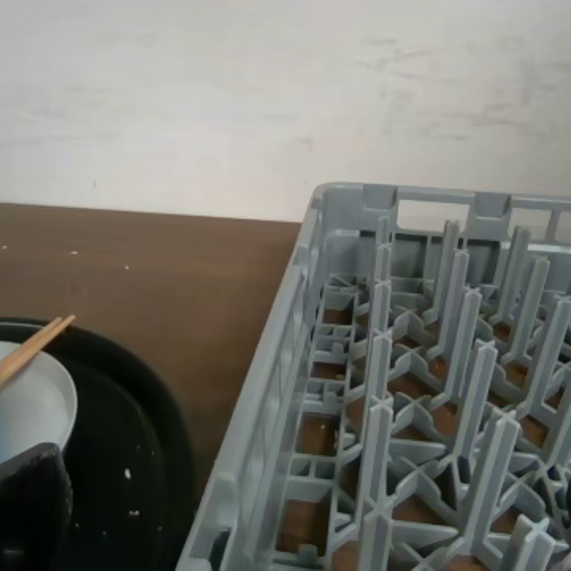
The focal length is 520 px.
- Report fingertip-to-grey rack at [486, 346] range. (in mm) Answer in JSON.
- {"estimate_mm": 186}
